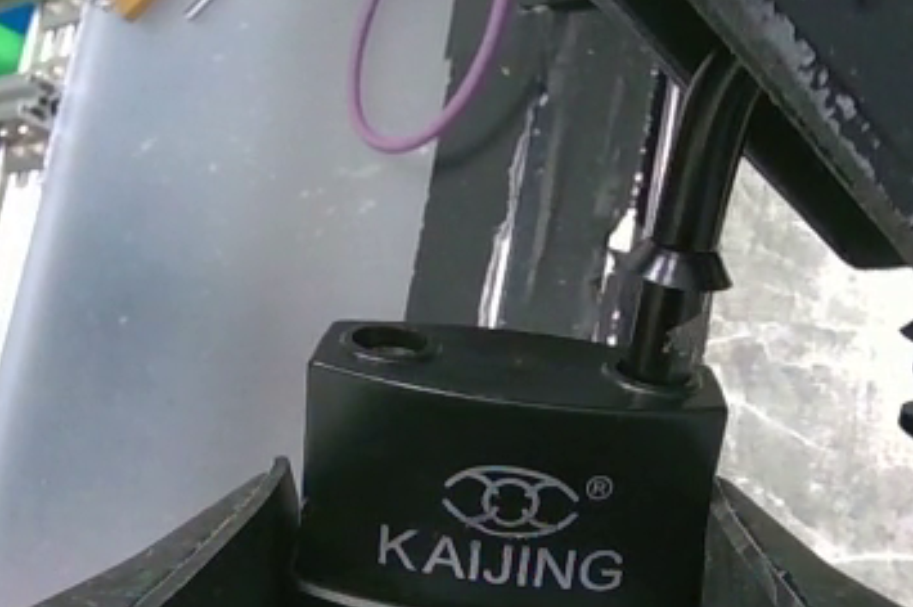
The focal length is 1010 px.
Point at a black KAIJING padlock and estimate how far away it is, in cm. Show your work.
Pixel: (510, 497)
Opposite edges: (305, 505), (703, 555)
Size in pixels = √((703 − 305)² + (555 − 505)²) = 401 px
Physical size ≈ 5.4 cm
Depth = focal length × physical size ÷ size in pixels = 1010 × 5.4 ÷ 401 = 13.6 cm
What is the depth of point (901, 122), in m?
0.094
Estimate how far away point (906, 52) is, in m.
0.092
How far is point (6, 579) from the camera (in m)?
0.642
